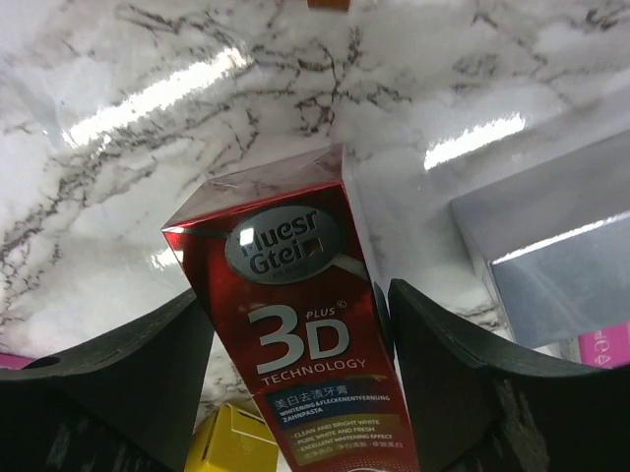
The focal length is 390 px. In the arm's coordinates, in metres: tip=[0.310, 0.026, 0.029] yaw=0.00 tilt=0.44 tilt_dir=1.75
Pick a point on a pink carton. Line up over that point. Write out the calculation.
Pink carton: at (604, 348)
Going straight down, the gripper lands at: (301, 289)
Offset right in the picture ≈ 0.105 m
Offset up in the picture ≈ -0.010 m
Picture right, in the arm's axes = (cos(yaw), sin(yaw)) = (cos(0.00), sin(0.00)) = (1.000, 0.000)
Picture up, in the arm's axes = (-sin(yaw), cos(yaw)) = (0.000, 1.000)
Move = offset right * picture right + offset up * picture up = 0.105 * (1.000, 0.000) + (-0.010) * (0.000, 1.000) = (0.105, -0.010) m
Goal = tip + move = (0.310, 0.026) + (0.105, -0.010) = (0.415, 0.016) m
Length of the move = sqrt(0.105^2 + (-0.010)^2) = 0.105 m
Lined up already (within 0.02 m)? 0.105 >= 0.02, so no
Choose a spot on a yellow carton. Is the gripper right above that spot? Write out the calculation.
Yellow carton: at (232, 442)
Going straight down, the gripper lands at: (301, 289)
Offset right in the picture ≈ -0.036 m
Offset up in the picture ≈ -0.088 m
Picture right, in the arm's axes = (cos(yaw), sin(yaw)) = (cos(0.00), sin(0.00)) = (1.000, 0.000)
Picture up, in the arm's axes = (-sin(yaw), cos(yaw)) = (0.000, 1.000)
Move = offset right * picture right + offset up * picture up = -0.036 * (1.000, 0.000) + (-0.088) * (0.000, 1.000) = (-0.036, -0.088) m
Goal = tip + move = (0.310, 0.026) + (-0.036, -0.088) = (0.274, -0.062) m
Length of the move = sqrt((-0.036)^2 + (-0.088)^2) = 0.095 m
Lined up (within 0.02 m)? 0.095 >= 0.02, so no
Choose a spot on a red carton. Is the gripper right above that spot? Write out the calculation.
Red carton: at (263, 240)
Going straight down, the gripper lands at: (301, 289)
Offset right in the picture ≈ -0.005 m
Offset up in the picture ≈ 0.035 m
Picture right, in the arm's axes = (cos(yaw), sin(yaw)) = (cos(0.00), sin(0.00)) = (1.000, 0.000)
Picture up, in the arm's axes = (-sin(yaw), cos(yaw)) = (0.000, 1.000)
Move = offset right * picture right + offset up * picture up = -0.005 * (1.000, 0.000) + 0.035 * (0.000, 1.000) = (-0.005, 0.035) m
Goal = tip + move = (0.310, 0.026) + (-0.005, 0.035) = (0.305, 0.061) m
Length of the move = sqrt((-0.005)^2 + 0.035^2) = 0.035 m
Lined up (within 0.02 m)? 0.035 >= 0.02, so no
